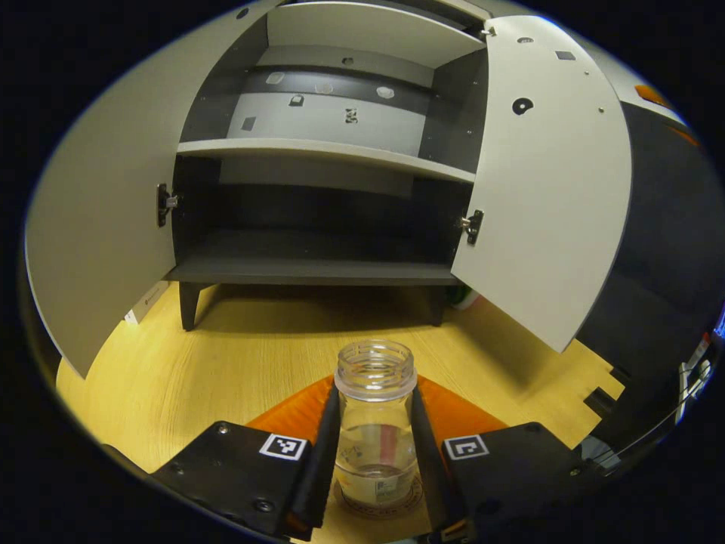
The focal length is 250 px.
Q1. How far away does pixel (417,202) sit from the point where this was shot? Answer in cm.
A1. 51

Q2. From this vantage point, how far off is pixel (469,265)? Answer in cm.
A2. 33

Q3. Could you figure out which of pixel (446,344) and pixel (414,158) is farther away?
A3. pixel (446,344)

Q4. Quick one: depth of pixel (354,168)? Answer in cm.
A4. 49

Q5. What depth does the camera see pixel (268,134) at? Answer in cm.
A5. 46

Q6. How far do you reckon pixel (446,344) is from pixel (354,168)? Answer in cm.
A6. 44

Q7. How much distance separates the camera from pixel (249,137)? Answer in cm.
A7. 45

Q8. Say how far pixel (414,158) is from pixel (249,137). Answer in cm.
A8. 43

